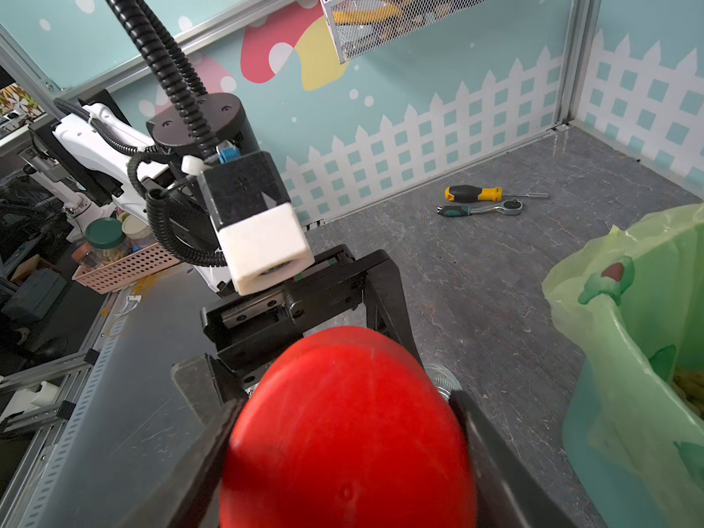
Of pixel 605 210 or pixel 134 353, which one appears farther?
pixel 134 353

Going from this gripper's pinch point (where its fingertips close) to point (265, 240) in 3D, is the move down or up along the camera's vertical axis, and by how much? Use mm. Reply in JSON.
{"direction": "up", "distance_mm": 56}

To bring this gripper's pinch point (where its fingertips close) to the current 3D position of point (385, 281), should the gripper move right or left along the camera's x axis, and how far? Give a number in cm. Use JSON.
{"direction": "right", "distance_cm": 2.5}

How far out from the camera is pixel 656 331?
0.218 metres

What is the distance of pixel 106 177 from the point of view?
367 millimetres

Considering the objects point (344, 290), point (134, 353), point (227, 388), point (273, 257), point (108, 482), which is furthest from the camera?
point (134, 353)

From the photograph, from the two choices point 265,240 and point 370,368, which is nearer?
point 370,368

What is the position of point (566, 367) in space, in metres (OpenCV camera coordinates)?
(0.279, 0.125, 0.402)

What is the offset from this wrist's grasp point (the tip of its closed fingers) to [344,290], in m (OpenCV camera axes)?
(-0.001, -0.033, 0.090)

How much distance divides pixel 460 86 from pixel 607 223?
389 millimetres

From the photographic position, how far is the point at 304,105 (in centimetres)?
62.7

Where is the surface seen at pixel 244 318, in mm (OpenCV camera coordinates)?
(-64, 30, 174)

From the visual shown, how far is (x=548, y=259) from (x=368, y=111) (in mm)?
454

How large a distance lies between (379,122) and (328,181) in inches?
7.12

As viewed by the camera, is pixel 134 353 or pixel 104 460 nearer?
pixel 104 460

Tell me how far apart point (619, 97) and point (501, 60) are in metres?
0.237

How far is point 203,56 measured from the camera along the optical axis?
537mm

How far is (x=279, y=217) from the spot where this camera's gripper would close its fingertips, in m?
0.070

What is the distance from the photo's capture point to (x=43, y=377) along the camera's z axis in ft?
2.221

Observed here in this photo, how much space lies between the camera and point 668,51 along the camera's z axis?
1.650 feet

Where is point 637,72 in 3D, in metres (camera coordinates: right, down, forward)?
(0.524, -0.328, 0.558)

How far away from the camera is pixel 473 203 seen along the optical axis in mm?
624

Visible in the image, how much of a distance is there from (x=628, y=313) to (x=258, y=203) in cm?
24.8

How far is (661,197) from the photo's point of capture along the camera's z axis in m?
0.508

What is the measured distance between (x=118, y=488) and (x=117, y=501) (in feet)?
0.063

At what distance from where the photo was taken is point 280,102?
2.016ft

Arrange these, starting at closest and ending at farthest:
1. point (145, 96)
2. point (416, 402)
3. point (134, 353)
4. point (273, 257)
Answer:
point (416, 402) < point (273, 257) < point (145, 96) < point (134, 353)
